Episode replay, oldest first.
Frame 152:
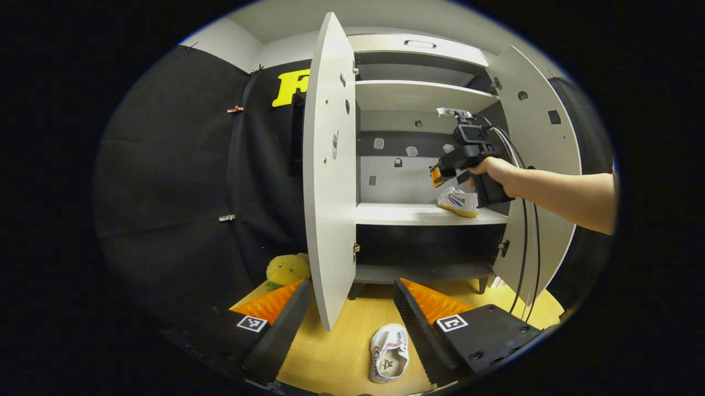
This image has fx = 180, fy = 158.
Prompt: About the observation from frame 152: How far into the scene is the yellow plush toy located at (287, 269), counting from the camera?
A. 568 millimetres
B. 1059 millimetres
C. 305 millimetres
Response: A

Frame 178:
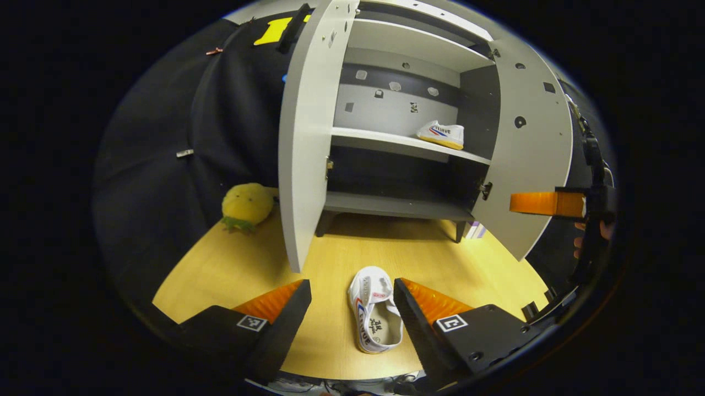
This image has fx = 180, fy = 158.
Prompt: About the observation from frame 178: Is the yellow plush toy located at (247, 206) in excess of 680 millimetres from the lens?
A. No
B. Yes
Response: A

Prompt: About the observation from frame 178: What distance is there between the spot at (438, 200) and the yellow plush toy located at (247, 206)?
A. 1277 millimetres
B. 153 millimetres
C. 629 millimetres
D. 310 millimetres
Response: C

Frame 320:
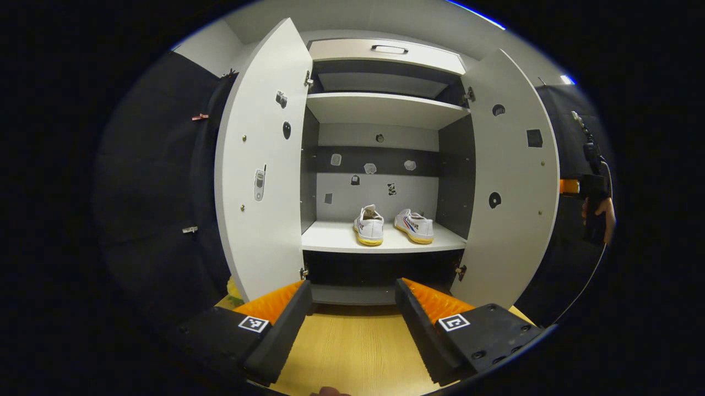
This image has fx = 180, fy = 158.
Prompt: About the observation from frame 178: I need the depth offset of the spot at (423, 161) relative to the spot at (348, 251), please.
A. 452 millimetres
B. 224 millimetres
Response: B

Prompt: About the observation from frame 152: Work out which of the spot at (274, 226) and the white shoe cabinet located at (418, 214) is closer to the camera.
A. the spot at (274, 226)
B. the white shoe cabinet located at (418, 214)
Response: B

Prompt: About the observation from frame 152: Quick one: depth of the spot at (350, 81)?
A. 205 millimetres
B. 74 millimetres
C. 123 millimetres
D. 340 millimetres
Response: D

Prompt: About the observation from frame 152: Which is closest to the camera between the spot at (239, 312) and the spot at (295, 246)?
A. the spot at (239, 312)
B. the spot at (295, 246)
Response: A

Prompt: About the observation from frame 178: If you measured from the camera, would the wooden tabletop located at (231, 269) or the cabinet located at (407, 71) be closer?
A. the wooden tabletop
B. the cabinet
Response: A

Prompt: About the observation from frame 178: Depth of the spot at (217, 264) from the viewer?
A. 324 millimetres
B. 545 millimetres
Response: A

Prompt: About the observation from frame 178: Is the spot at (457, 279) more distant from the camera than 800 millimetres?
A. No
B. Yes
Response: A

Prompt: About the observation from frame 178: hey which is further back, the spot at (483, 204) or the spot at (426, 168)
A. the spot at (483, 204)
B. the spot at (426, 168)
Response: B

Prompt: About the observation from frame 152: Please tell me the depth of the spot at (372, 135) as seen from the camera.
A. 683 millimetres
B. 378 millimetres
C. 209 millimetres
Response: A

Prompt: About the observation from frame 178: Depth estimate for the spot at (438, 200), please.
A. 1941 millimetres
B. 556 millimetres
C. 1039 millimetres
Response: B

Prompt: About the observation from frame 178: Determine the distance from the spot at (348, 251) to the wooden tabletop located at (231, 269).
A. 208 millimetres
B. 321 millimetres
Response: B

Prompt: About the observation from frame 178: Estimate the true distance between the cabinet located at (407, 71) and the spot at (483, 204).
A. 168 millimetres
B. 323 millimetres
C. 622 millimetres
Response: C

